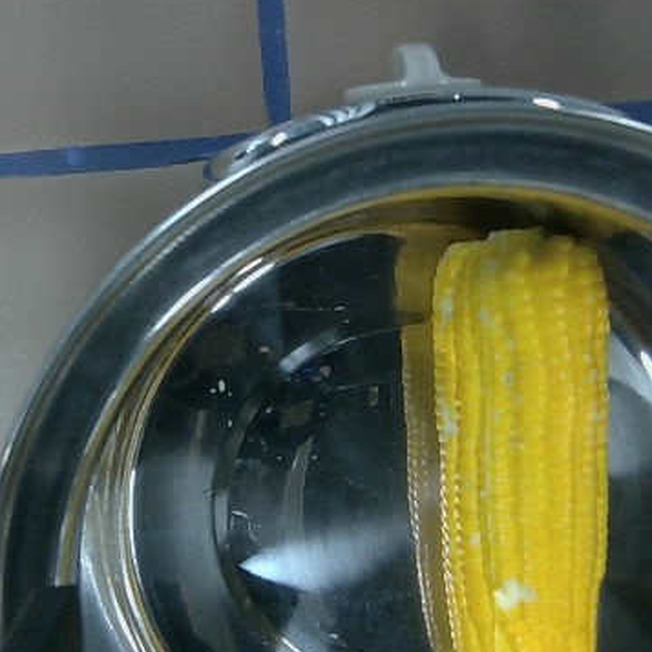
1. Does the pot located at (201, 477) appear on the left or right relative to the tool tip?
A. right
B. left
B
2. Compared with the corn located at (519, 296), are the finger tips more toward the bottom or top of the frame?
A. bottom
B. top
A
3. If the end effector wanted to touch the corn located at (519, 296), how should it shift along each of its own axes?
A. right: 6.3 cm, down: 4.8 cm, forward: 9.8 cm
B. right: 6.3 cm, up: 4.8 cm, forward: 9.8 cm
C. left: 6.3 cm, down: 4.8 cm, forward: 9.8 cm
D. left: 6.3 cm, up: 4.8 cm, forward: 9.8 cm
B
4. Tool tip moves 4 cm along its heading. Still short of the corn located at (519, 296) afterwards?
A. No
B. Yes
B
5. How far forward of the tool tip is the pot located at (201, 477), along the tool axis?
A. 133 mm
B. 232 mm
A
